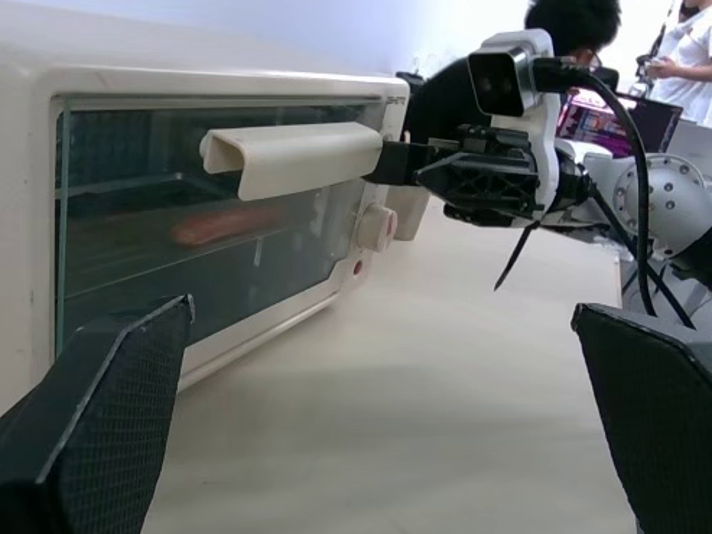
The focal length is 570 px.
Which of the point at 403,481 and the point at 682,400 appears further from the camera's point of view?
the point at 403,481

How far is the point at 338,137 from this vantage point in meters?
0.305

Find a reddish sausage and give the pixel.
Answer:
[218,225]

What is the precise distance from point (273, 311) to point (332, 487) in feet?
0.433

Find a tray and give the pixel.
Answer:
[172,253]

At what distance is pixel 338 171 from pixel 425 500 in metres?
0.184

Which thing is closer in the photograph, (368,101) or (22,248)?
(22,248)

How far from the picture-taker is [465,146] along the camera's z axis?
349 millimetres

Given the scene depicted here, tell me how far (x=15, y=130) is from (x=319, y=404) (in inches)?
9.30

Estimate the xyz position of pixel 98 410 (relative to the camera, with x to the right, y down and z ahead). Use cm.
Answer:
(-3.0, 1.7, 6.4)

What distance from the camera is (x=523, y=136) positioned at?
1.102ft

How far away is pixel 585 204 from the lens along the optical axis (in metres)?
0.383

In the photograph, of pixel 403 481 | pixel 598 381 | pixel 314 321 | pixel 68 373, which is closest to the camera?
pixel 68 373

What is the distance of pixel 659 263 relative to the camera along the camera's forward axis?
391mm

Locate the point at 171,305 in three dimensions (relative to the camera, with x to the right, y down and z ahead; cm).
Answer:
(-2.9, 0.6, 9.0)

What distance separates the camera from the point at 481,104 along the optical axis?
0.340m

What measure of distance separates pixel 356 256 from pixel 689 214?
0.763 ft

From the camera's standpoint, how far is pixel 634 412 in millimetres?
82

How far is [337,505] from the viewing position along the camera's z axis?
0.953 ft
